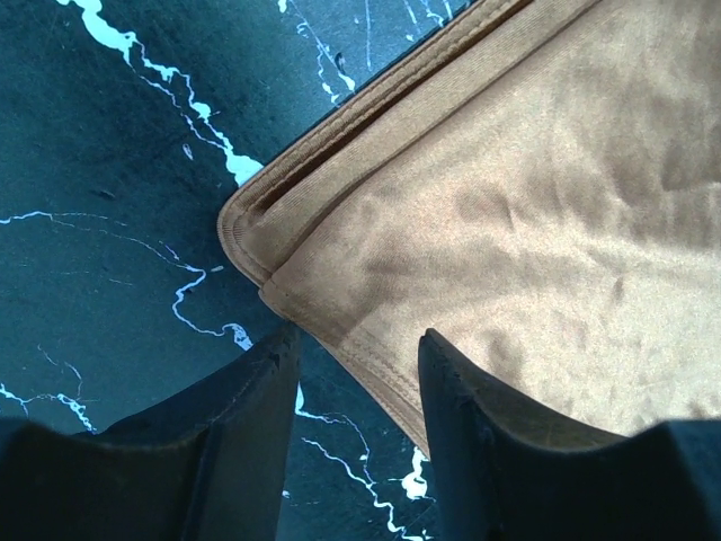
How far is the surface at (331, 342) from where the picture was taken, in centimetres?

17.5 centimetres

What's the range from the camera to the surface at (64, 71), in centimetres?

11.7 centimetres

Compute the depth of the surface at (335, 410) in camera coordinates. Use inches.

7.6 inches

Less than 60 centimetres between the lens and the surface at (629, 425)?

Yes

